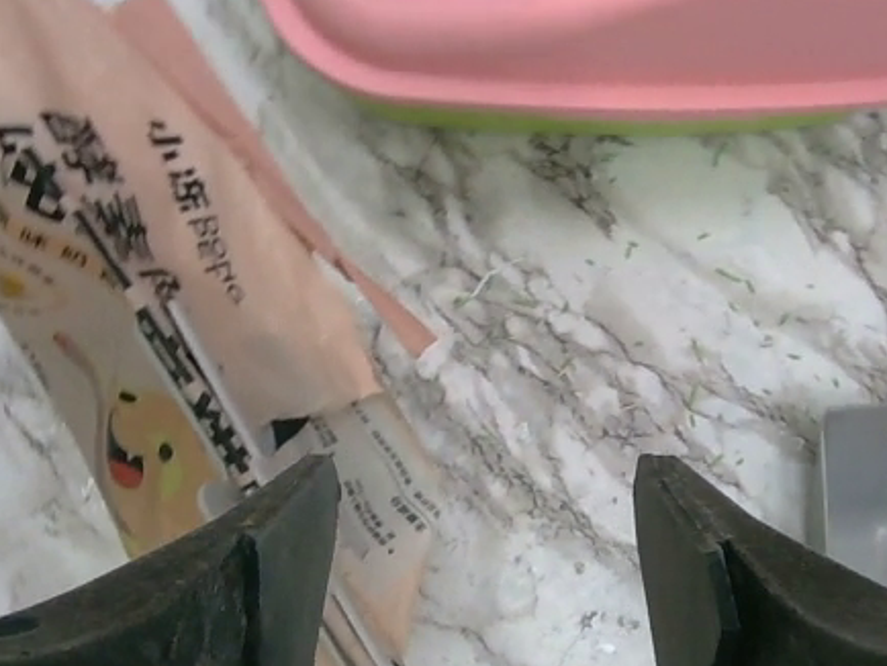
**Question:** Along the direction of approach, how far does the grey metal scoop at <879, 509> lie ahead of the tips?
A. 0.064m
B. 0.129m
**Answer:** B

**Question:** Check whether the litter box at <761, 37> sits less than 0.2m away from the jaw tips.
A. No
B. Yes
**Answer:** A

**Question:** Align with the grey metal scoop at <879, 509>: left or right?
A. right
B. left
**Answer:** A

